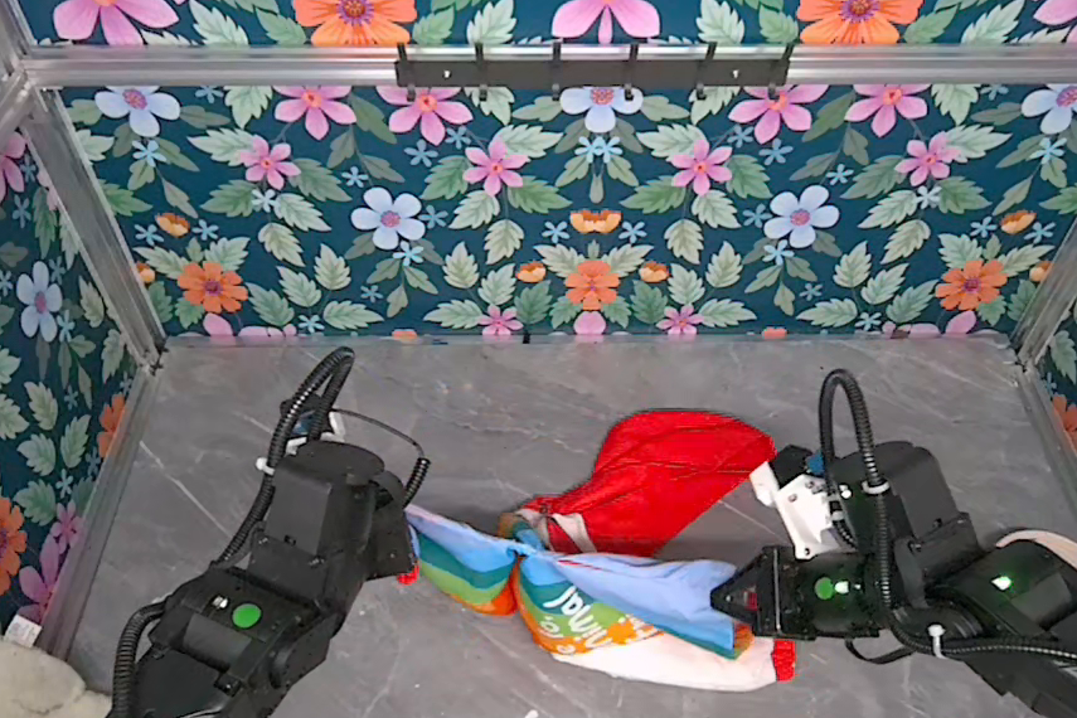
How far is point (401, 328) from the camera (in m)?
1.257
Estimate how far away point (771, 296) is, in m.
1.216
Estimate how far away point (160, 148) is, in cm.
104.2
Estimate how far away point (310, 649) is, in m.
0.553
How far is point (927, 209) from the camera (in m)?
1.114
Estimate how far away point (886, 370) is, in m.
1.201
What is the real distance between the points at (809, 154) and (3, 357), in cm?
91.1
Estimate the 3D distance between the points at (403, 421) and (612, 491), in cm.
28.6
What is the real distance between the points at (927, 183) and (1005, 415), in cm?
31.1
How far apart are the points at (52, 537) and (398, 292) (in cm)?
50.2
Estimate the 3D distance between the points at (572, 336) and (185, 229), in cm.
51.1
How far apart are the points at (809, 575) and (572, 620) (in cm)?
26.4
